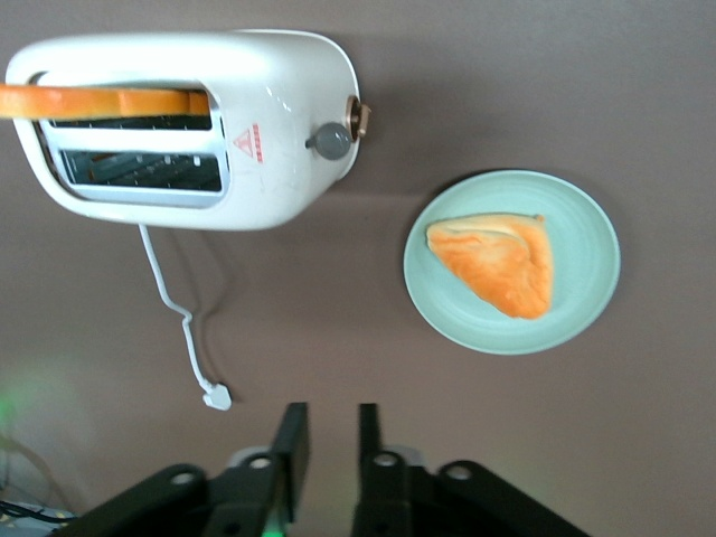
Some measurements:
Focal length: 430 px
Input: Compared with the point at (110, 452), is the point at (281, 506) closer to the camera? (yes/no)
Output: yes
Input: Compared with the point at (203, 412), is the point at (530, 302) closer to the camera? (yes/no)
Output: yes
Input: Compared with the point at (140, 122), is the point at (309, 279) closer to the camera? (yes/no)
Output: no
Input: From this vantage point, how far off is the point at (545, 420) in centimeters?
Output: About 50.9 centimeters.
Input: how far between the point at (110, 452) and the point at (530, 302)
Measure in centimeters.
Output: Approximately 75.6 centimeters.
